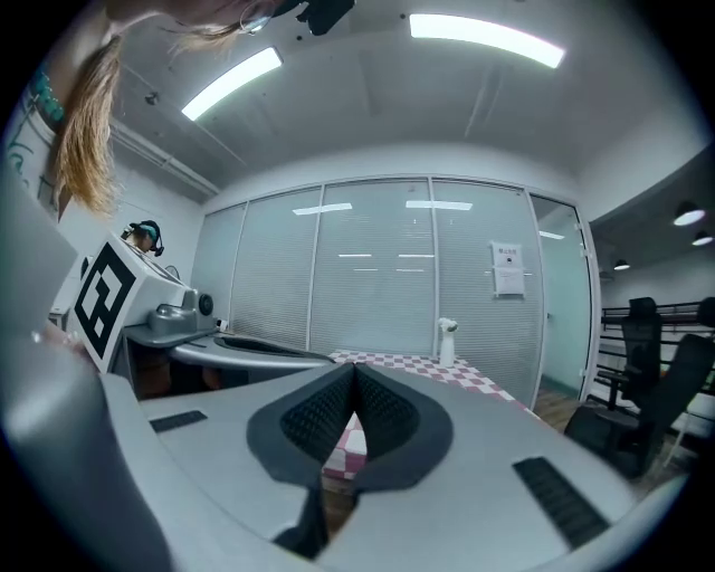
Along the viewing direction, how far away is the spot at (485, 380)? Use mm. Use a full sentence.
Relative to the camera, the spot at (485, 380) sits at a depth of 681 mm.

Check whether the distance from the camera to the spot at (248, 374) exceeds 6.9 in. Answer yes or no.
no

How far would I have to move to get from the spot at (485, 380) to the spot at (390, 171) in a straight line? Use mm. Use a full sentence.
The distance from the spot at (485, 380) to the spot at (390, 171) is 1844 mm.

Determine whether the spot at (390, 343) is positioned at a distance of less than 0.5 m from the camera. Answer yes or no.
no

